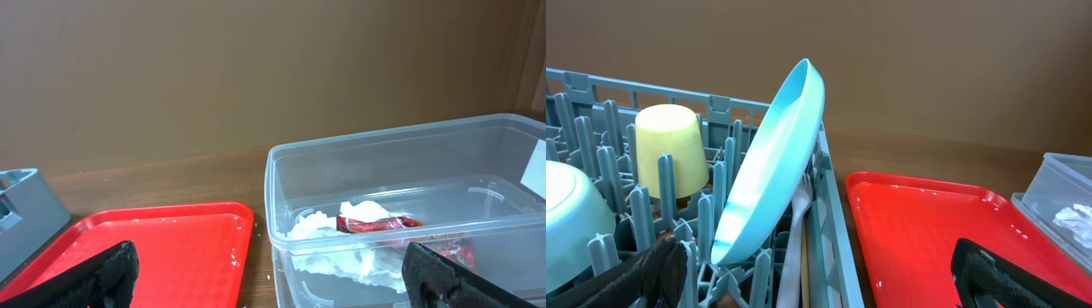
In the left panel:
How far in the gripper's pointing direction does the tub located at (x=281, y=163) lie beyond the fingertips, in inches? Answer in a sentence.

Along where the gripper points, the separation between its tips and the tub located at (x=281, y=163) is 10.2 in.

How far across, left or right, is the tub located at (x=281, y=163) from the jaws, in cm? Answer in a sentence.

Relative to the jaws, the side-to-side position of the tub located at (x=281, y=163) is 1.4 cm right.

